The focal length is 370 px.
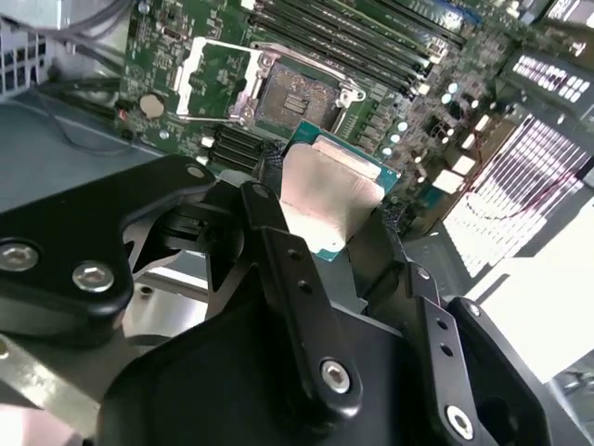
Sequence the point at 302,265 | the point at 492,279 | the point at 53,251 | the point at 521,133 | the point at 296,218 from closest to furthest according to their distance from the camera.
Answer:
the point at 53,251
the point at 302,265
the point at 296,218
the point at 492,279
the point at 521,133

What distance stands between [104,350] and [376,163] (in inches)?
4.45

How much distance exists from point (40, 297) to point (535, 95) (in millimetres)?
309

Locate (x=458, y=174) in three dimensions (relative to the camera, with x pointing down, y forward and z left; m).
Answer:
(-0.041, 0.320, -0.142)

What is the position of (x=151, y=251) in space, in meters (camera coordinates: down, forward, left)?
(0.008, 0.099, 0.039)

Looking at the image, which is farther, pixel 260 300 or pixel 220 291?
pixel 220 291

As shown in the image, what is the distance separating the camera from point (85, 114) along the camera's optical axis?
1.103 feet

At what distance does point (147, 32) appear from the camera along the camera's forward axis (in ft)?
0.939

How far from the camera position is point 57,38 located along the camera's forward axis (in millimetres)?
297

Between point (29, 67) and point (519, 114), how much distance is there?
1.273ft

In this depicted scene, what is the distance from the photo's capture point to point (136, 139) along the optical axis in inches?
13.14

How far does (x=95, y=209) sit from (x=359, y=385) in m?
0.061

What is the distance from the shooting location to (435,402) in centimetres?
6.7

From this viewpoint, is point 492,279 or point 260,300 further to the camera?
point 492,279

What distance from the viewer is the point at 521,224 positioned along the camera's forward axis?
0.823 ft

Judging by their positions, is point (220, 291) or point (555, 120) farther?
point (555, 120)

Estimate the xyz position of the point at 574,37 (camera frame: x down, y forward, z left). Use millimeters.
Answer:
(-108, 214, -164)

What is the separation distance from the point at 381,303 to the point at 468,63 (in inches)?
10.18

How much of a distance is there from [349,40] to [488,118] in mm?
133

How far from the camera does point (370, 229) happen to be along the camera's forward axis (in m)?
0.148

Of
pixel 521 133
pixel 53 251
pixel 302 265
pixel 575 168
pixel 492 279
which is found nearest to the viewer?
pixel 53 251

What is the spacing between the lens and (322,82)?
30.2cm

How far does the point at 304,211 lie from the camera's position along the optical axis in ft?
0.498
